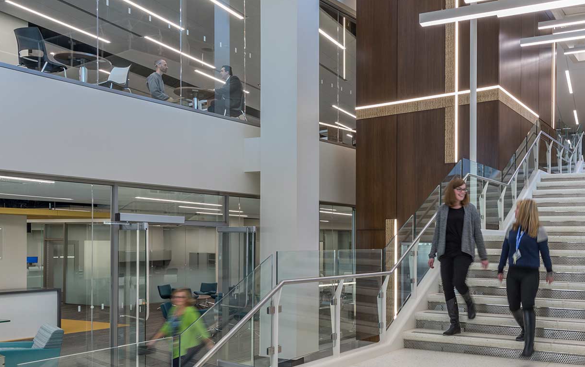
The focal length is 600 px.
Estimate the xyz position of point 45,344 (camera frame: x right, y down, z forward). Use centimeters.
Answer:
(-311, 211, 844)

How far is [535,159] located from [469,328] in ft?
18.5

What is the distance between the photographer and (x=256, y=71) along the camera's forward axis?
11.3 metres

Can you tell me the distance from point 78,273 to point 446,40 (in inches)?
275

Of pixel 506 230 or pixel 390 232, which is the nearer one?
pixel 506 230

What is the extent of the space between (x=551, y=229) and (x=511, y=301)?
109 inches

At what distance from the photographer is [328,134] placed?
12.6 m

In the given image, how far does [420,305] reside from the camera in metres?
6.51

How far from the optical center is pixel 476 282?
6.60 metres

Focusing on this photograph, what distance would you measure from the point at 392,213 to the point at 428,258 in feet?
14.3

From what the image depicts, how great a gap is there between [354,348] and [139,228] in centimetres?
459

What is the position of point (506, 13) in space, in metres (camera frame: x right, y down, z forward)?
(2.71, -2.16, 7.32)

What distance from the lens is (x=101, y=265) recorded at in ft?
29.5

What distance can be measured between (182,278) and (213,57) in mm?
3812

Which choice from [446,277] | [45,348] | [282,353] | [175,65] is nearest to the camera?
[282,353]

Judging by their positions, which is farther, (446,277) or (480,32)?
(480,32)

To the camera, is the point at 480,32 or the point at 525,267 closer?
the point at 525,267

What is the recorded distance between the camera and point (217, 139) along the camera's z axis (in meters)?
10.0

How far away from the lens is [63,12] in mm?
9067

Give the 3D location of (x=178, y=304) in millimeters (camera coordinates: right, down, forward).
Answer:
(-1138, 1272, 6519)

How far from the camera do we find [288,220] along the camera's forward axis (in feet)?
31.8

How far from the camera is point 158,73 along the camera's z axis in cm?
974

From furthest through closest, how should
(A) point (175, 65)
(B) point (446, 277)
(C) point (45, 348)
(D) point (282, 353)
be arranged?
1. (A) point (175, 65)
2. (C) point (45, 348)
3. (B) point (446, 277)
4. (D) point (282, 353)
